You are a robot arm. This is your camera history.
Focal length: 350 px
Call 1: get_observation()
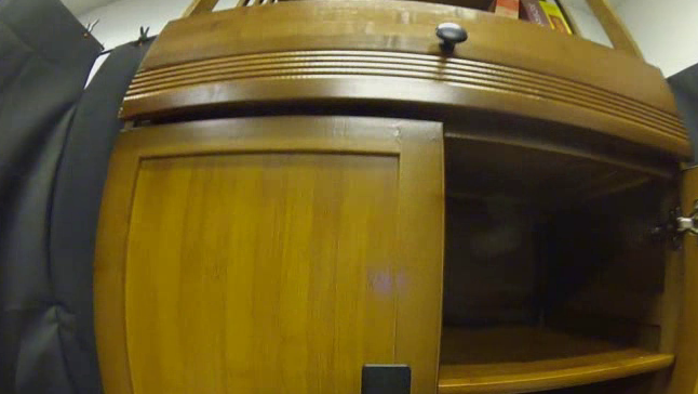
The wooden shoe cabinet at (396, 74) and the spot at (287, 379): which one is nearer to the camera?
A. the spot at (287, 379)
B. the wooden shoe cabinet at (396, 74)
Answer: A
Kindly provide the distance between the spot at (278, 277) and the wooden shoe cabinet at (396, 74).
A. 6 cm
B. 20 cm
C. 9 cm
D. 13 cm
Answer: B
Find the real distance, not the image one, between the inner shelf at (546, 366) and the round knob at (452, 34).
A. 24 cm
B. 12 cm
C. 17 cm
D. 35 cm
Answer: D
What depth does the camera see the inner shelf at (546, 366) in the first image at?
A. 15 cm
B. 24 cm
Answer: B
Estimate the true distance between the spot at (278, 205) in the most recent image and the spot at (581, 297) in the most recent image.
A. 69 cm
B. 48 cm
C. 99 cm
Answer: B
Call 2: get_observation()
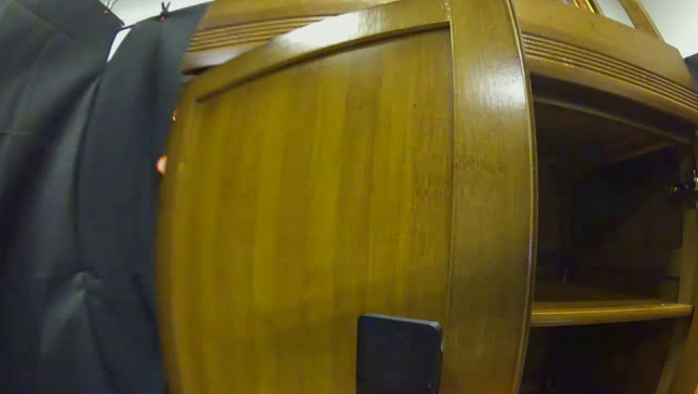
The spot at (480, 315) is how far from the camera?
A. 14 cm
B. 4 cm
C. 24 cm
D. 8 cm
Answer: A
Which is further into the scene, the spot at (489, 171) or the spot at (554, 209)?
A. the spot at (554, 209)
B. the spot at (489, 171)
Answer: A
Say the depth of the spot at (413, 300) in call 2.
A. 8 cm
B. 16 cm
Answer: B
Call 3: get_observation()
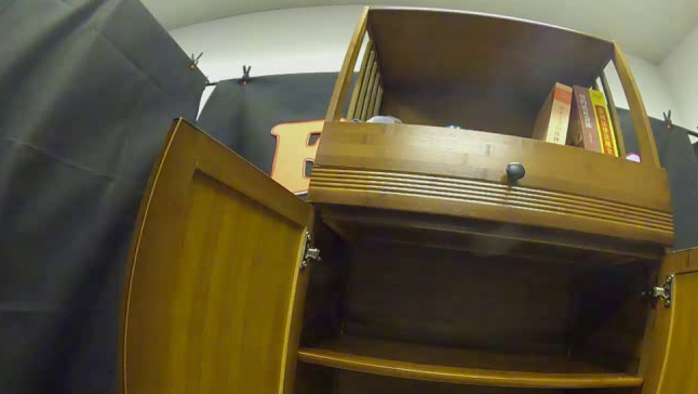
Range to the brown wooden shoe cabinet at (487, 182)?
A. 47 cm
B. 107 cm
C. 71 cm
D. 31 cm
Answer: A
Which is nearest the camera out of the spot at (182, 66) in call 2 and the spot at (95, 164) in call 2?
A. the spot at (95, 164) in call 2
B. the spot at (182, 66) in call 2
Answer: B
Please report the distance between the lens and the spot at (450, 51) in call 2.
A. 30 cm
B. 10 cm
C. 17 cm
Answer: C
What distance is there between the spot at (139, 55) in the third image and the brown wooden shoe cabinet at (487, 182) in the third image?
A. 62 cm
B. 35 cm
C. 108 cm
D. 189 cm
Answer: C
